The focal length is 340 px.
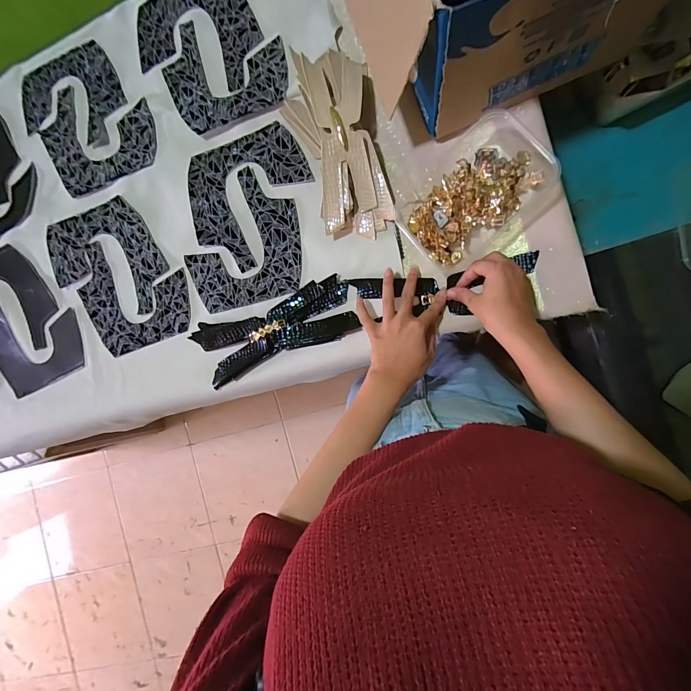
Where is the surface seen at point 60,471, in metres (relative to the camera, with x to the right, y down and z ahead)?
(-1.623, 0.718, 1.931)

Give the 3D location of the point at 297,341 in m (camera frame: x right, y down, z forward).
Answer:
(-0.069, -0.006, 0.490)

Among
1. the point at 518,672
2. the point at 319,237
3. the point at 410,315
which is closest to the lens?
the point at 518,672

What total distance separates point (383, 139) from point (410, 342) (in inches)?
11.40

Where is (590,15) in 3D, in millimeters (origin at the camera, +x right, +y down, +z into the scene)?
(233, -315, 323)

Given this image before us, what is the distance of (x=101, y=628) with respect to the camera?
53.78 inches

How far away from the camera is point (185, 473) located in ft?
4.378

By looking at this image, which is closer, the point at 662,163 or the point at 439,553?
the point at 439,553

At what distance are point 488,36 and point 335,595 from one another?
447 mm

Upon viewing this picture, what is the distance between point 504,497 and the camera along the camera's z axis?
170mm

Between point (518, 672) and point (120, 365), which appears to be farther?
point (120, 365)

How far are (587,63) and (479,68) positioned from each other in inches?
6.11

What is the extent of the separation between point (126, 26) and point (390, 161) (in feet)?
1.523

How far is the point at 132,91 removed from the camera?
1.712 feet

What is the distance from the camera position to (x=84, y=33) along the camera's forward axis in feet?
1.778

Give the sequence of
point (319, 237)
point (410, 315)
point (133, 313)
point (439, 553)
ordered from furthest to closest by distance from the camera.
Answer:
1. point (133, 313)
2. point (319, 237)
3. point (410, 315)
4. point (439, 553)

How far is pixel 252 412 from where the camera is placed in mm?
1287

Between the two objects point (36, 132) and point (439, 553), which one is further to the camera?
point (36, 132)

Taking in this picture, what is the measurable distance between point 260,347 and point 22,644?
2.036 m

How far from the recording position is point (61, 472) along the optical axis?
1934 mm

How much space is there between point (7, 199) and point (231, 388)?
516 millimetres

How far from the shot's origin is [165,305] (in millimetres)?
539

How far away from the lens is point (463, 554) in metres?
0.155
